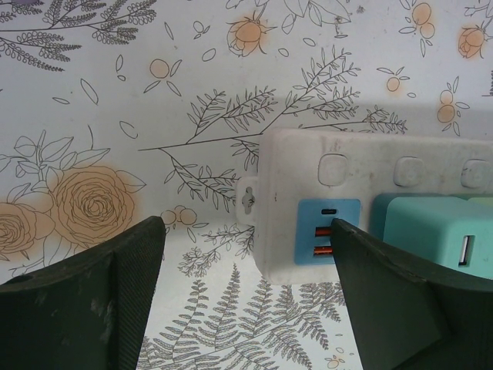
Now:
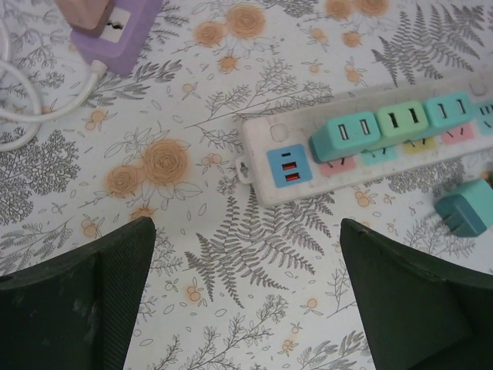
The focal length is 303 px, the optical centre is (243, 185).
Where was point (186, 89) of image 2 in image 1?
[157, 70]
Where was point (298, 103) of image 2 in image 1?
hidden
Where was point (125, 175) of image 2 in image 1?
[11, 220]
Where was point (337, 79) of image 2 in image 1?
[421, 112]
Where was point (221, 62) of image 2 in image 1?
[236, 27]
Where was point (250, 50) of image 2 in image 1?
[298, 17]
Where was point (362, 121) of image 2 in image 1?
hidden
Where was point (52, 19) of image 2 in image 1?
out of view
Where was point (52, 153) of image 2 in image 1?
out of view
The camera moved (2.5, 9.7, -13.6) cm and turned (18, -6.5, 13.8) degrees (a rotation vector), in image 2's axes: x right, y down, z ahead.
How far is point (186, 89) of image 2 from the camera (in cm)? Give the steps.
Match in image 1: (157, 70)
Lens distortion: small
With the camera's turn undone = (157, 70) rotated by (-18, 6.5, -13.8) degrees = (185, 189)
Disparity in y = 189 − 89 = 100 px
Pixels from centre = 189 − 185 = 4 px
Depth = (focal length × move down − pixels from centre × move ahead) / disparity = (303 × 9.7 − 4 × (-13.6)) / 100 = (2939.1 − (-54.4)) / 100 = 2993.5 / 100 = 29.9 cm
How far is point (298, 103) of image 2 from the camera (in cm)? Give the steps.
Match in image 1: hidden, so can't triangulate
Estimated depth ≈ 30.8 cm
